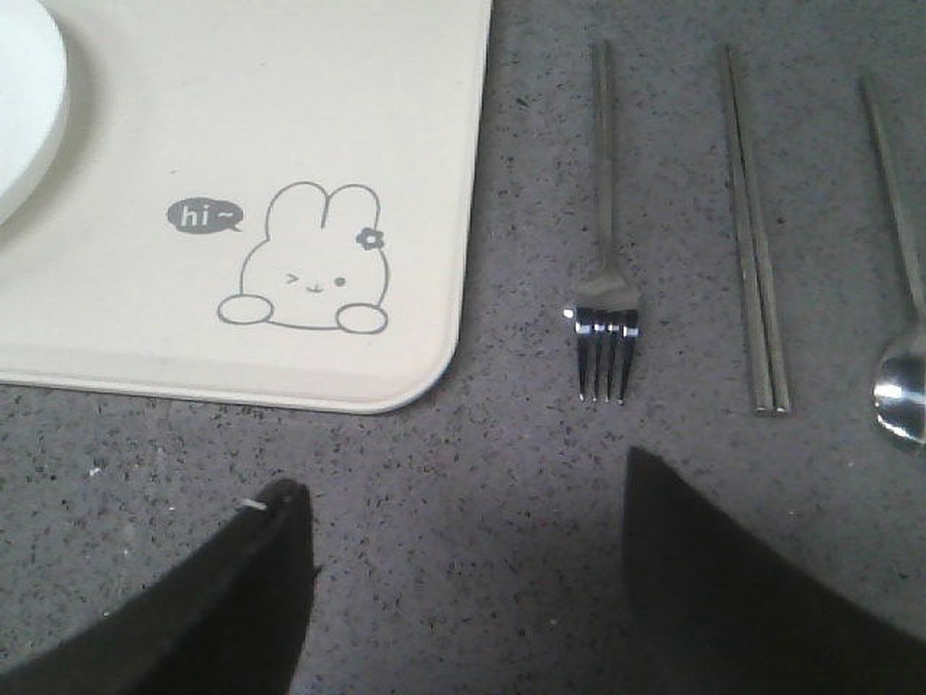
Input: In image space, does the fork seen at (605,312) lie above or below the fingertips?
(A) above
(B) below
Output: A
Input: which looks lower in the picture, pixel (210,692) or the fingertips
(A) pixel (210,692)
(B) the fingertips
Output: A
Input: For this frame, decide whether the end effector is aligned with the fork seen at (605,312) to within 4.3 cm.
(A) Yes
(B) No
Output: B
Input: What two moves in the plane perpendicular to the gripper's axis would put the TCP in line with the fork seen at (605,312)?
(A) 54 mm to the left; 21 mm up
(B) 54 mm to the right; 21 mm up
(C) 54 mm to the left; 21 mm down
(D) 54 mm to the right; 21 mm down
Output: D
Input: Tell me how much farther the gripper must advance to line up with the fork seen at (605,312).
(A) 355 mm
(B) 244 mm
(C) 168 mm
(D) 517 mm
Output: C
